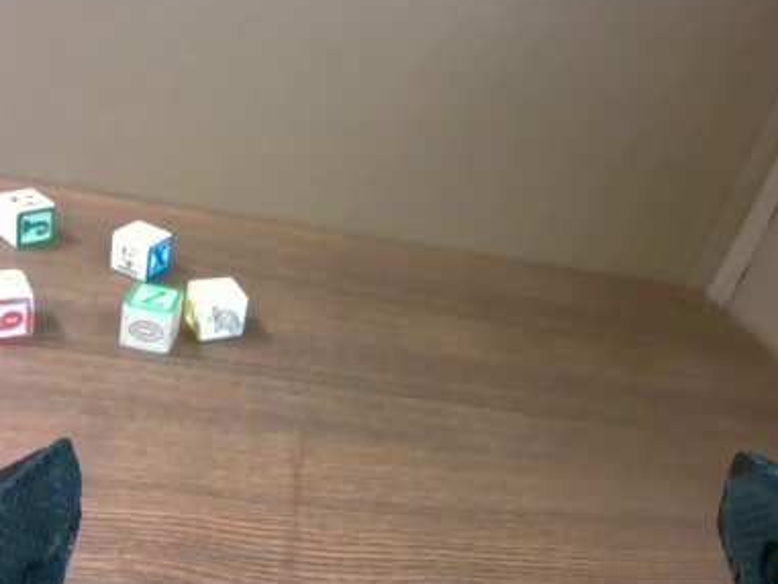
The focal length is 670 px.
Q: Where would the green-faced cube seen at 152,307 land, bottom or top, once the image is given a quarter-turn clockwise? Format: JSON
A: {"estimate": "top"}
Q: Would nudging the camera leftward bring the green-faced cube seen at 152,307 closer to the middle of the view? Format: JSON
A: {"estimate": "yes"}
